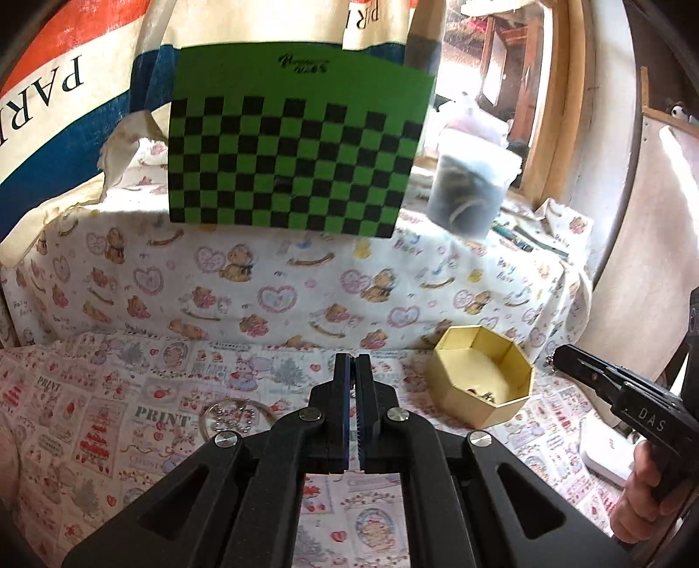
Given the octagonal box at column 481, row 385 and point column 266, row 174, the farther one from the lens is the octagonal box at column 481, row 385.
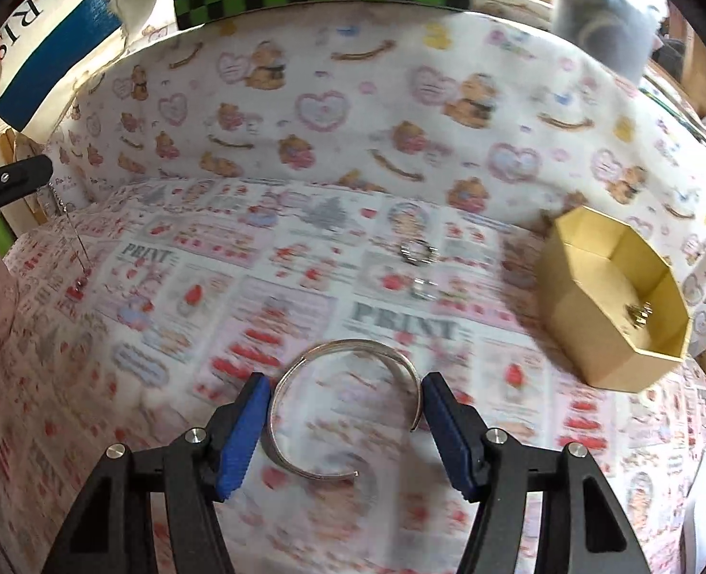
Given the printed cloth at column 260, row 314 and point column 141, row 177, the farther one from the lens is point column 141, row 177.
